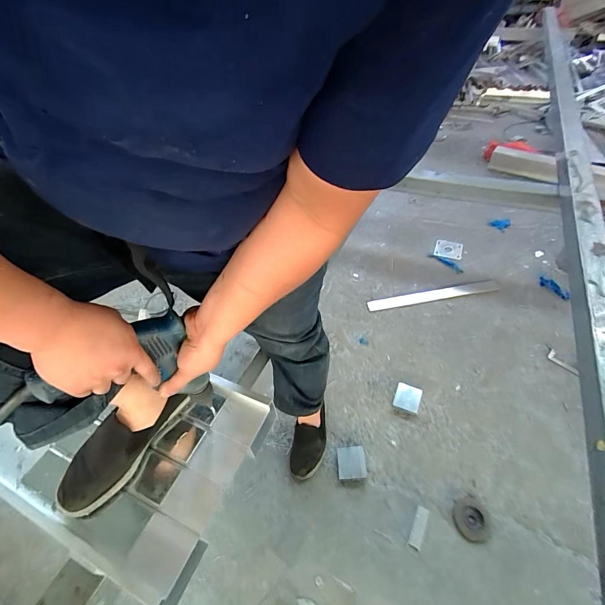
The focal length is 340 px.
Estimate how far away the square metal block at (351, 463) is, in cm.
104.8
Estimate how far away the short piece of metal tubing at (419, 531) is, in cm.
92.9
